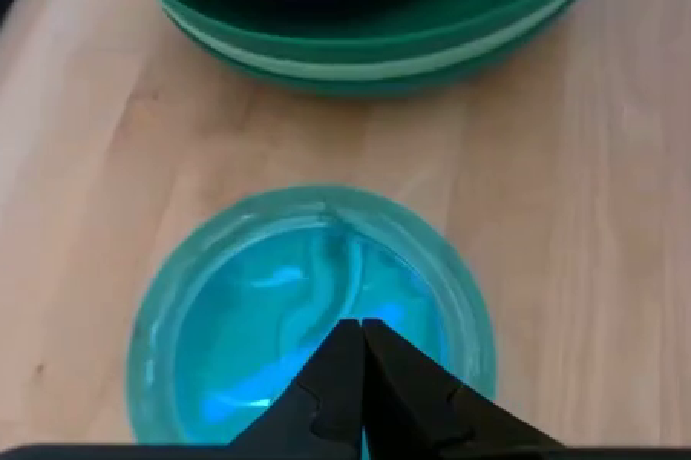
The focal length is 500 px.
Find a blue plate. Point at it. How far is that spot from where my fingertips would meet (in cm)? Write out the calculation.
Where the fingertips would meet: pixel (359, 351), depth ≈ 11.0 cm
Blue plate: pixel (310, 315), depth ≈ 21.9 cm
Forward = object depth - fingertip depth = 21.9 - 11.0 = 10.9 cm
Right of the fingertips ≈ -1.1 cm
Down from the fingertips ≈ 0.3 cm
Distance = √(forward² + right² + down²) = √(10.9² + (-1.1)² + 0.3²) = 11.0 cm
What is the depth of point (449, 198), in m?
0.23
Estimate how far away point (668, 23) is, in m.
0.25
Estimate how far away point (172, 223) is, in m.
0.25
